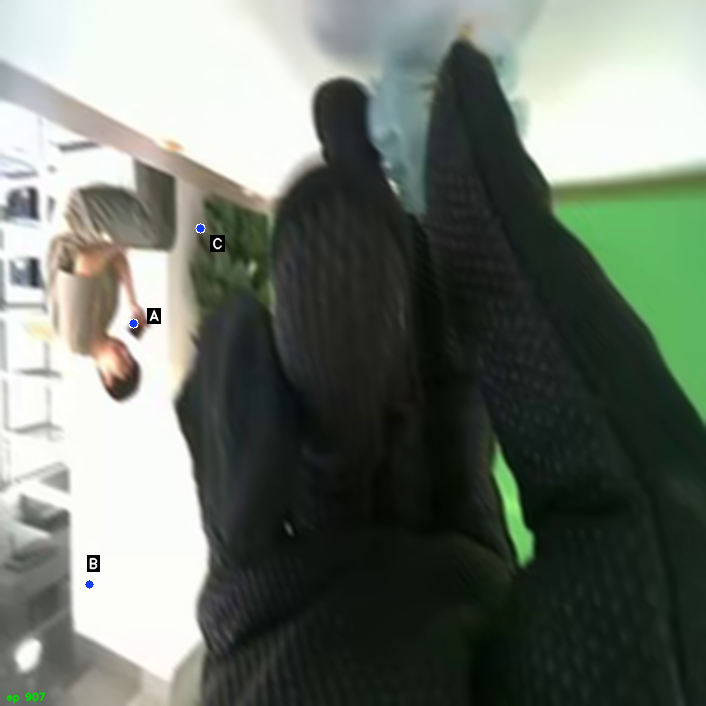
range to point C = 2.82 m.
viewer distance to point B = 2.94 m.
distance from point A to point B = 1.63 m.
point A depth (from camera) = 2.21 m.
